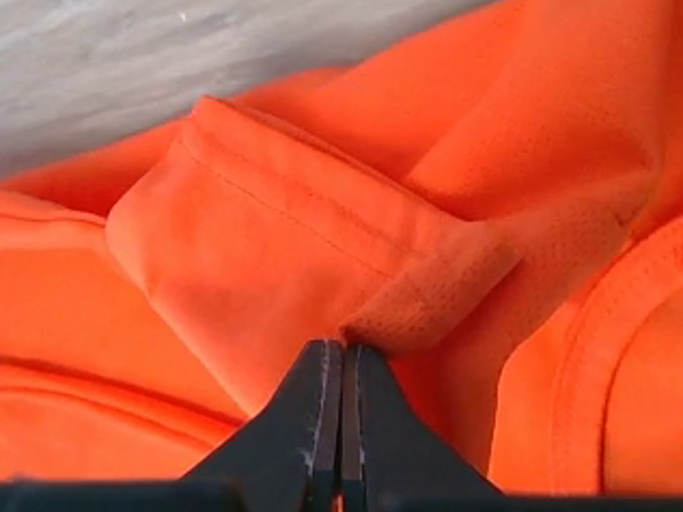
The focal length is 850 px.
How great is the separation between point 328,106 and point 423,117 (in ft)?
0.10

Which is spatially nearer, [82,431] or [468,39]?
[468,39]

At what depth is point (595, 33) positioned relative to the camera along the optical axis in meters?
0.16

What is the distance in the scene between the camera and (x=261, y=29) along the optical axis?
0.26 metres

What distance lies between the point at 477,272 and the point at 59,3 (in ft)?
0.82

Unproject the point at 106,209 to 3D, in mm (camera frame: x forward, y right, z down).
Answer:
(339, -94, -19)

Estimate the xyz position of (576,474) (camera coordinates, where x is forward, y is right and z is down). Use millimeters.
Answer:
(212, 59, 55)

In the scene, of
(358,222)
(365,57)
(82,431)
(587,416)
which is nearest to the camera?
(358,222)

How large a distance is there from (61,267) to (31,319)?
0.05 meters

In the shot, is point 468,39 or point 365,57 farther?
point 365,57

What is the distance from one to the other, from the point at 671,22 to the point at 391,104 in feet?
0.25

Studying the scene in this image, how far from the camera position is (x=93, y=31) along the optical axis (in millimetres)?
323

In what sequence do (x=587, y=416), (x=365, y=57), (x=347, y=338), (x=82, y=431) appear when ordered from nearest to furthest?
(x=347, y=338), (x=587, y=416), (x=365, y=57), (x=82, y=431)

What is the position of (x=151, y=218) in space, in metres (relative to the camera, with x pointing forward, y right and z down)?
(0.225, -0.050, -0.010)

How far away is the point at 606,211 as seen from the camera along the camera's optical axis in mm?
156

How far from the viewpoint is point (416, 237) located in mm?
172

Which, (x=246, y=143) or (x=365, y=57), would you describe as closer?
(x=246, y=143)

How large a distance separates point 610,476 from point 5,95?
1.026 ft

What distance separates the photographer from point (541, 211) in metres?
0.16

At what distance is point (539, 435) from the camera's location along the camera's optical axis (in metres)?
0.22

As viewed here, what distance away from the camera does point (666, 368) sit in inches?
7.56

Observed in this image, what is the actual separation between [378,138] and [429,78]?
0.068ft

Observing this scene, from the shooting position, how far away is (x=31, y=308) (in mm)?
409
